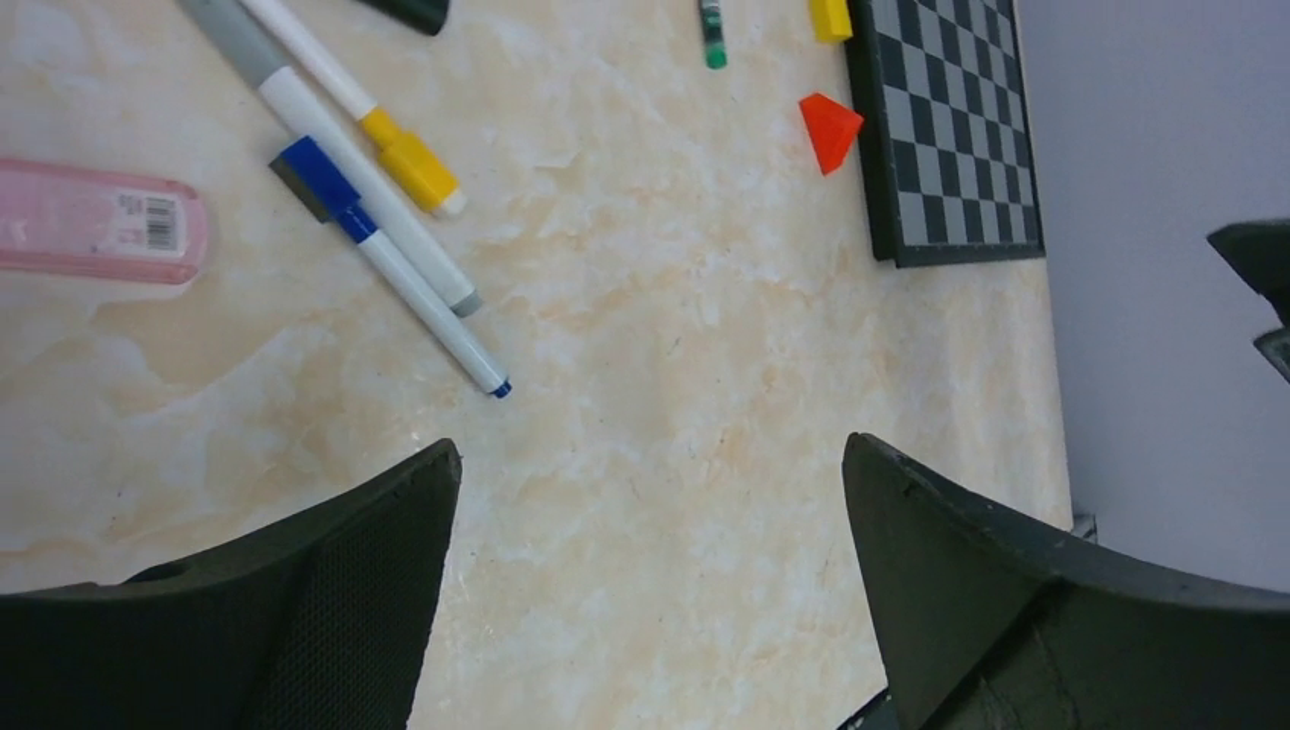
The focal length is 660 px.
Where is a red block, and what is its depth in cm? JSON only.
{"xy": [835, 122], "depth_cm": 39.6}
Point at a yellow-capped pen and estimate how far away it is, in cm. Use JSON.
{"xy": [405, 155], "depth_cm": 21.5}
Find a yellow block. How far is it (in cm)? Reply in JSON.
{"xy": [840, 29], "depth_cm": 41.6}
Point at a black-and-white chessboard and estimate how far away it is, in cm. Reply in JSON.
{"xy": [933, 60], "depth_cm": 49.2}
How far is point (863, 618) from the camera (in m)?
0.408
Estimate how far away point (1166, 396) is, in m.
0.702
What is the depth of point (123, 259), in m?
0.162
